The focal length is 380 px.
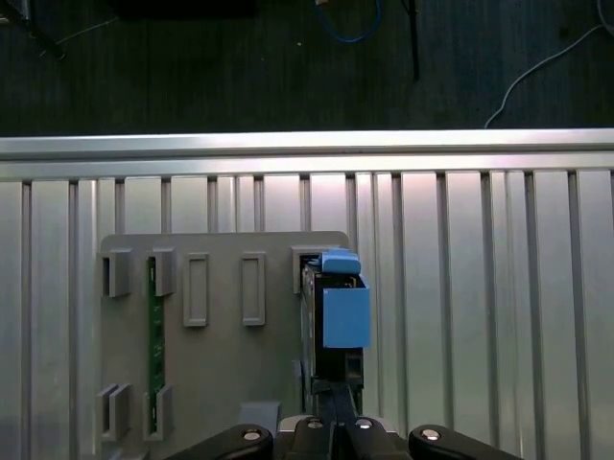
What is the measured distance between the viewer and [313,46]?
1156 millimetres

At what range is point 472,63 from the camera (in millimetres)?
1177

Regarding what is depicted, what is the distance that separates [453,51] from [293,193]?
111.0cm

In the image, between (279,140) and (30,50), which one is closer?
(279,140)

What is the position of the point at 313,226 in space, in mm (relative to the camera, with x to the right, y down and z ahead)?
(5, -7, 325)

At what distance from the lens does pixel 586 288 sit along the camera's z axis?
12.97 inches

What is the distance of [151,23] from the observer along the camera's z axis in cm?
114.1

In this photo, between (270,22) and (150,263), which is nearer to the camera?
(150,263)

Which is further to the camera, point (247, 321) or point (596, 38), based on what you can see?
point (596, 38)

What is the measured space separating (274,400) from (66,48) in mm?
1289

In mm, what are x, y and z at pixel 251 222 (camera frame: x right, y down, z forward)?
(-47, -10, 323)

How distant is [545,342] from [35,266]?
44.2cm

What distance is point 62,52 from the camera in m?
1.133

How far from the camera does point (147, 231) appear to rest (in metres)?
0.320

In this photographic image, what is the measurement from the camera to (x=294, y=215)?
1.067ft

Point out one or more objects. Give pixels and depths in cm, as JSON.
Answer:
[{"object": "green circuit strip", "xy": [153, 334], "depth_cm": 29.0}, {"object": "disk", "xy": [331, 317], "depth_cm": 16.4}]

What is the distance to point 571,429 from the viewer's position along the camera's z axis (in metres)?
0.324

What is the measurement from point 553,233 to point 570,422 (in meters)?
0.164
